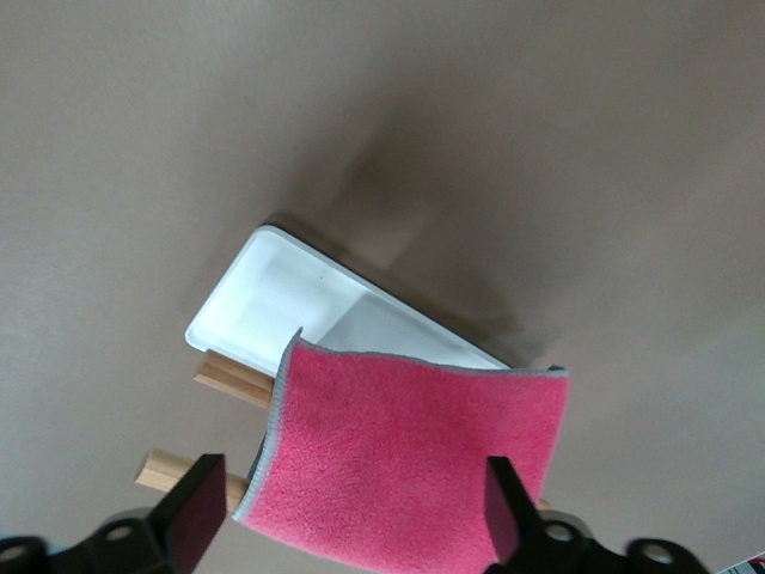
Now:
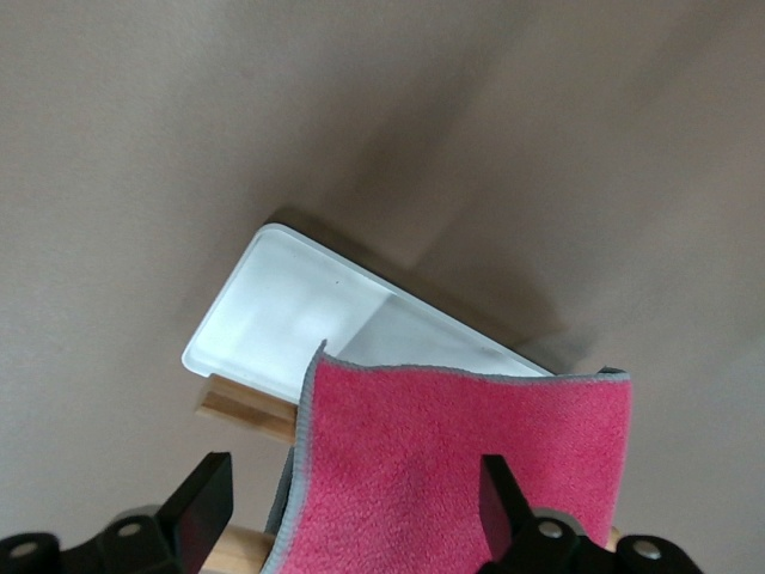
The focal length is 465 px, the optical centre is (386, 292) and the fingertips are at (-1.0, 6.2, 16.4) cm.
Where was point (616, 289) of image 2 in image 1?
[567, 297]
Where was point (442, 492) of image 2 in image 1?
[390, 456]
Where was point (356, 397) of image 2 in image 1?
[325, 375]
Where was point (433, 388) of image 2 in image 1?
[391, 372]
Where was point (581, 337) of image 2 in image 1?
[536, 338]
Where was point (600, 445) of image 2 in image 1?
[533, 430]
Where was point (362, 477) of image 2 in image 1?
[322, 438]
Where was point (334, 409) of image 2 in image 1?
[304, 383]
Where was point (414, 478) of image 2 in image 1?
[366, 443]
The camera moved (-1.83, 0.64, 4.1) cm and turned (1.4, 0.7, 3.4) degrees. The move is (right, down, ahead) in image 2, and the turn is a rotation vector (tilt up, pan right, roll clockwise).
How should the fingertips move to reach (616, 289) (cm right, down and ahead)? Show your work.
In image 1: (567, 297)
Lens distortion: small
With the camera's turn undone = (567, 297) rotated by (-1.4, -0.7, -3.4) degrees = (561, 298)
Parallax in x = 561 − 616 = -55 px
Pixels from centre = 561 − 386 = 175 px
Depth = (focal length × move right − pixels from centre × move ahead) ÷ parallax = (465 × (-1.83) − 175 × 4.1) ÷ (-55) = (-850.95 − 717.5) ÷ (-55) = -1568.45 ÷ (-55) = 28.5 cm
Right of the camera = (x − centre x) × depth ÷ focal length = (616 − 386) × 28.5 ÷ 465 = 14.1 cm
Down from the camera = (y − centre y) × depth ÷ focal length = (289 − 292) × 28.5 ÷ 465 = -0.2 cm
Offset = (right, down, depth) − fingertips = (14.1, -0.2, 28.5) − (-1.0, 6.2, 16.4) = (15.1, -6.4, 12.1) cm
If I closed now, would that point be between the fingertips? no
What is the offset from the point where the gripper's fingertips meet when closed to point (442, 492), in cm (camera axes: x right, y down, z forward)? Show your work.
In image 1: (390, 456)
Lens distortion: small
With the camera's turn undone = (390, 456) rotated by (-1.4, -0.7, -3.4) degrees = (394, 468)
Parallax in x = 394 − 442 = -48 px
Pixels from centre = 394 − 386 = 8 px
Depth = (focal length × move right − pixels from centre × move ahead) ÷ parallax = (465 × (-1.83) − 8 × 4.1) ÷ (-48) = (-850.95 − 32.8) ÷ (-48) = -883.75 ÷ (-48) = 18.4 cm
Right of the camera = (x − centre x) × depth ÷ focal length = (442 − 386) × 18.4 ÷ 465 = 2.2 cm
Down from the camera = (y − centre y) × depth ÷ focal length = (492 − 292) × 18.4 ÷ 465 = 7.9 cm
Offset = (right, down, depth) − fingertips = (2.2, 7.9, 18.4) − (-1.0, 6.2, 16.4) = (3.2, 1.7, 2.0) cm
If I closed now, would that point be between the fingertips? no
